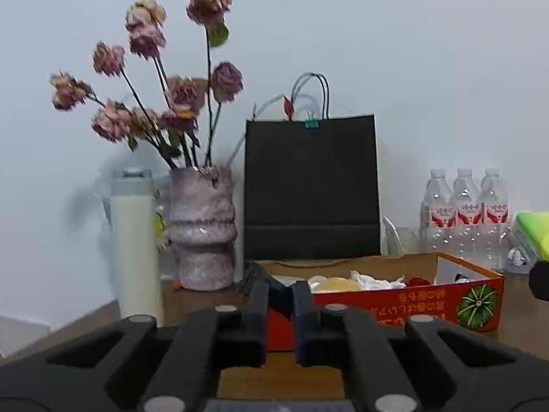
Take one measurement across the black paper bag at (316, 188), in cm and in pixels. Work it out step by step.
True size ≈ 24.5 cm
Endpoints: (244, 191), (378, 186)
Apparent size = √((378 − 244)² + (191 − 186)²) = 134 px
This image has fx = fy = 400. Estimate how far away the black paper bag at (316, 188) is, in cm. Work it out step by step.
Depth = focal length × true size / apparent size = 400 × 24.5 / 134 = 73.1 cm
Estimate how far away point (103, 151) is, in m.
0.877
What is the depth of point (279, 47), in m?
0.829
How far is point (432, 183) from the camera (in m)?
0.782
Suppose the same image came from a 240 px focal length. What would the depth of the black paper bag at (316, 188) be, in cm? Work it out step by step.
Depth = focal length × true size / apparent size = 240 × 24.5 / 134 = 43.9 cm
